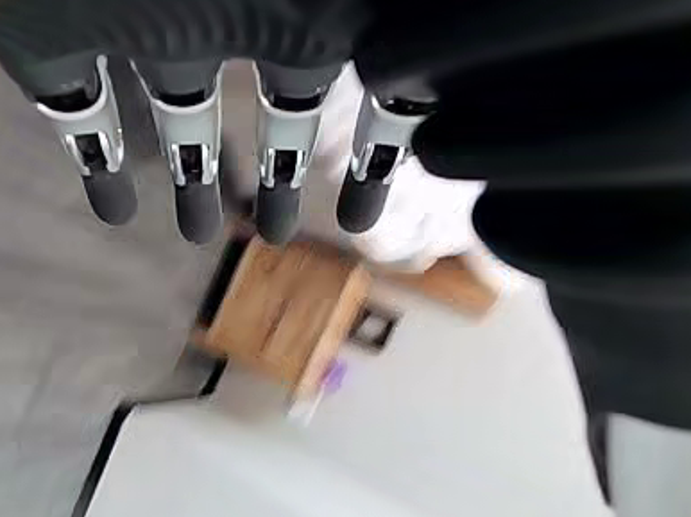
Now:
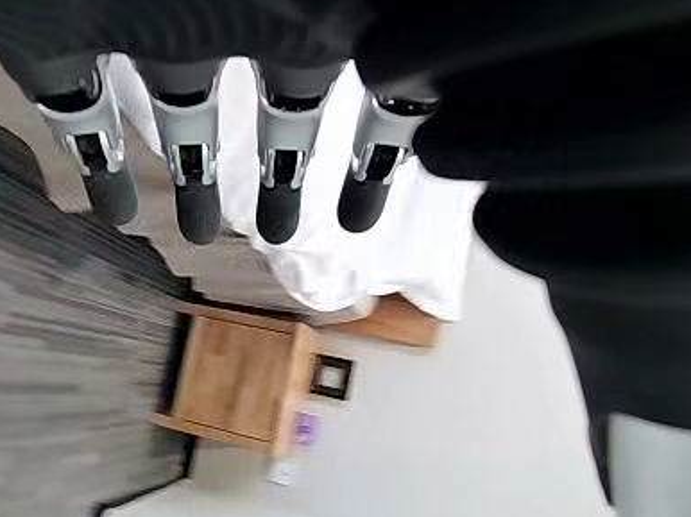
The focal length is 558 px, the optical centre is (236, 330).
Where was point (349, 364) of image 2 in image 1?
[395, 317]
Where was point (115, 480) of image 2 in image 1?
[146, 379]
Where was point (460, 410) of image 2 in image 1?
[497, 387]
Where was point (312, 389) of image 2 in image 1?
[352, 334]
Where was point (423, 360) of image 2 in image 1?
[471, 327]
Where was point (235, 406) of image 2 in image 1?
[272, 336]
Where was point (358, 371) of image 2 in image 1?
[403, 326]
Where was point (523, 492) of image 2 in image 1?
[539, 479]
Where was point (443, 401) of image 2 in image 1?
[481, 374]
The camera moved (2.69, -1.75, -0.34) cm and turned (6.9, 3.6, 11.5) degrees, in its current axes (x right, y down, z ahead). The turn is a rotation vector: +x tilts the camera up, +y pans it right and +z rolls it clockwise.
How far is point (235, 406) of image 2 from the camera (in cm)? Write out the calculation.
Match in image 1: (272, 336)
Lens distortion: small
Corrected for the turn = (272, 336) rotated by (-6.9, -3.6, -11.5) degrees = (244, 399)
Parallax in x = 244 - 235 = 9 px, too small to triangulate
Depth ≈ 158.3 cm
